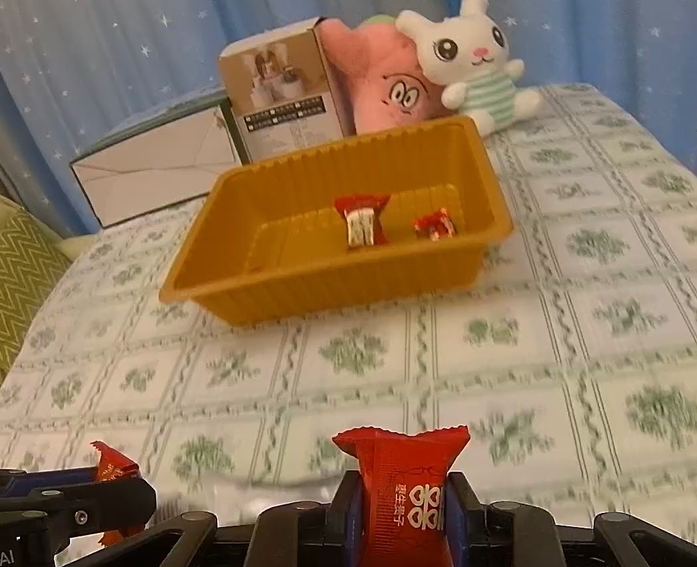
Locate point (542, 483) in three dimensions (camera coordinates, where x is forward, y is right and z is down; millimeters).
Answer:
(237, 104, 105)

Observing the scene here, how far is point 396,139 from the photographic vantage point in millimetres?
489

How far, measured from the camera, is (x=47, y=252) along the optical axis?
1.236m

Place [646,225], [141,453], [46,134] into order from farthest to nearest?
[46,134] > [646,225] > [141,453]

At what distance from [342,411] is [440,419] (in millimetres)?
66

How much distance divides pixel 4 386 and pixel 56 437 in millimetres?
169

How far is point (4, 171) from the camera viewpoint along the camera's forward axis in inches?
51.00

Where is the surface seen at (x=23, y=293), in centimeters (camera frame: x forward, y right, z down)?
(113.2, -87.1, -1.0)

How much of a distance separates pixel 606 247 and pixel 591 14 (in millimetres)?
539

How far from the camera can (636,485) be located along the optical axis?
0.707 ft

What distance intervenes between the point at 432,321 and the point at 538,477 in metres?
0.149

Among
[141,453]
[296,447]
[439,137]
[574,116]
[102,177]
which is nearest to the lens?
[296,447]

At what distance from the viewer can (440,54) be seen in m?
0.548

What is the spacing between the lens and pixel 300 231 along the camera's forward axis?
0.512 meters

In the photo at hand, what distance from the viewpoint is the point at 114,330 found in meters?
0.491

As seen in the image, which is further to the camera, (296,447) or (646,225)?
(646,225)

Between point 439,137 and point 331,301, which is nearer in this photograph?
point 331,301

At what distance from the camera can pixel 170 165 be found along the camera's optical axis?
669 mm

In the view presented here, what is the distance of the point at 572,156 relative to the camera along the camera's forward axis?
1.659ft

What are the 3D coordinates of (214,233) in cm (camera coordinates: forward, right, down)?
(46.9, -12.8, -5.1)

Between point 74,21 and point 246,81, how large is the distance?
2.432 feet

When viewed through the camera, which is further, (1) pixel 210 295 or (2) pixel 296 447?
(1) pixel 210 295

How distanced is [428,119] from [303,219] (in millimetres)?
232
